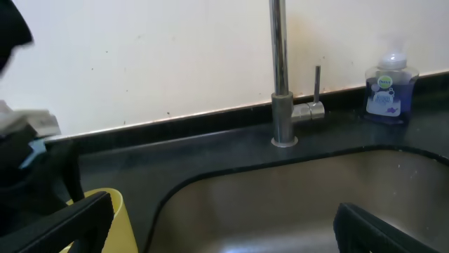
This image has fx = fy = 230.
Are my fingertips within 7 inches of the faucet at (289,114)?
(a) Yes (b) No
b
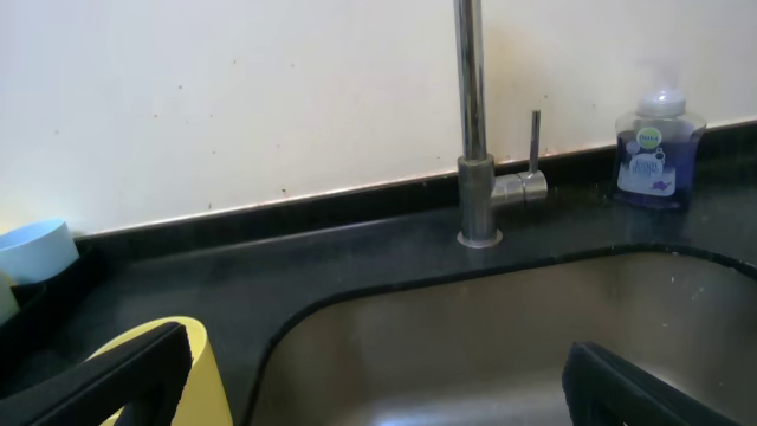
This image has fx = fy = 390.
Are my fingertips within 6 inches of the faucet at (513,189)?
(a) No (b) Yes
a
